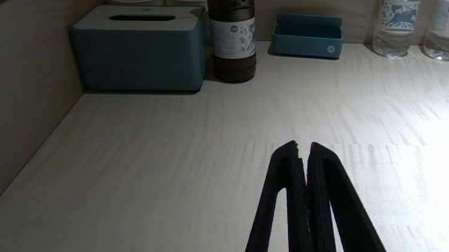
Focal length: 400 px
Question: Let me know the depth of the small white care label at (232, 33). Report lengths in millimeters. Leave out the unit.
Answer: 539

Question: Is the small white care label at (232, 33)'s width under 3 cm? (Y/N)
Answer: N

